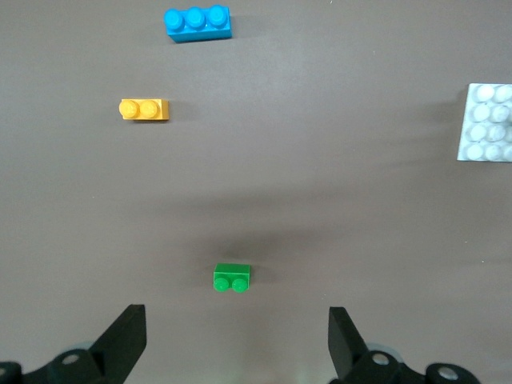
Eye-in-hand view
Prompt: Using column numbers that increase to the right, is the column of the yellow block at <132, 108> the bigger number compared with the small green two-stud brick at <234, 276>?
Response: No.

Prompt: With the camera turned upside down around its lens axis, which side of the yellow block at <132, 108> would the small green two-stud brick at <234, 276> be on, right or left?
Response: Left.

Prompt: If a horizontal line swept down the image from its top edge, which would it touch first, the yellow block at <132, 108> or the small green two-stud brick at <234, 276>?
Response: The yellow block.

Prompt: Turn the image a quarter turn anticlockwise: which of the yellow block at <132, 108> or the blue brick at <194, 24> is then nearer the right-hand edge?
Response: The yellow block.

